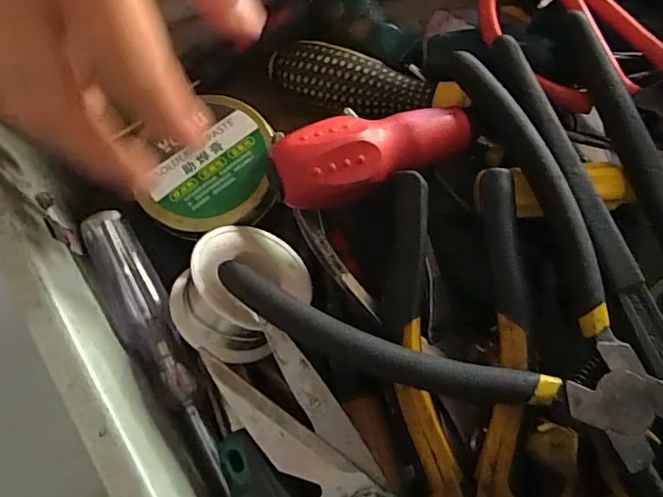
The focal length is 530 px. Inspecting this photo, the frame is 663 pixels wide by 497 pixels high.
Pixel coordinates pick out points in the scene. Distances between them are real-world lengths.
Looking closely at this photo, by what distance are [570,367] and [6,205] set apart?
21.5 cm

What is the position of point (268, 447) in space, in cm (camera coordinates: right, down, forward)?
(-2.2, 7.2, 19.7)

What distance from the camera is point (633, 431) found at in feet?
0.574

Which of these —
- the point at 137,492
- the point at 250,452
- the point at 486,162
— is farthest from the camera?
the point at 486,162

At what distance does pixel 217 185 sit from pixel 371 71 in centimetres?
9.1

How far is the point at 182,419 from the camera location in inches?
8.77

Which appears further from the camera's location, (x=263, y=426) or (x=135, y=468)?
(x=263, y=426)

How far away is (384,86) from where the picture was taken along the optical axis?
25.2 centimetres

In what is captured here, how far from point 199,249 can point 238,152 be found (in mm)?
50

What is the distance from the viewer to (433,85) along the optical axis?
0.812 ft

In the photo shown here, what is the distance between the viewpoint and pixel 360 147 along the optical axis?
20.4 cm

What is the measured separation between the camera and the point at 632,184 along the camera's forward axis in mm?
216

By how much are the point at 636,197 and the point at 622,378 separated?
0.083 meters

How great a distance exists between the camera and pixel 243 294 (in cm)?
20.4

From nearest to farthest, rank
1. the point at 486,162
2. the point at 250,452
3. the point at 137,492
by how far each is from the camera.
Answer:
the point at 137,492, the point at 250,452, the point at 486,162

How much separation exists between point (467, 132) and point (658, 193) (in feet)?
0.280

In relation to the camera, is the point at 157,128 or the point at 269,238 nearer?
the point at 157,128

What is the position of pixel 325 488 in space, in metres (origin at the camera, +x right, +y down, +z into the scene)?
(-0.001, 0.086, 0.191)

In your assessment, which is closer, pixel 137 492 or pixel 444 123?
pixel 137 492

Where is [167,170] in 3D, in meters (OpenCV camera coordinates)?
(-0.070, -0.034, 0.244)

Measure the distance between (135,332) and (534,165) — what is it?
0.178 metres

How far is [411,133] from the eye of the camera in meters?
0.212

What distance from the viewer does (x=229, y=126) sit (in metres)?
0.246
